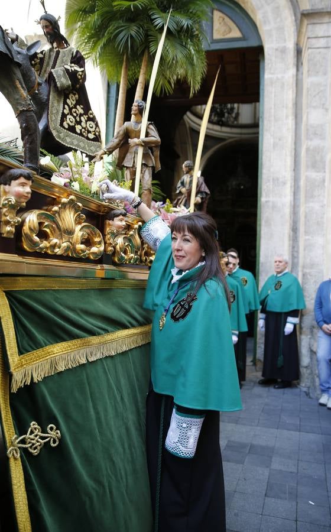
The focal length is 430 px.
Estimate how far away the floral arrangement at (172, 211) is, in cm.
332.4
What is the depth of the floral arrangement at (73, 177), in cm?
213.5
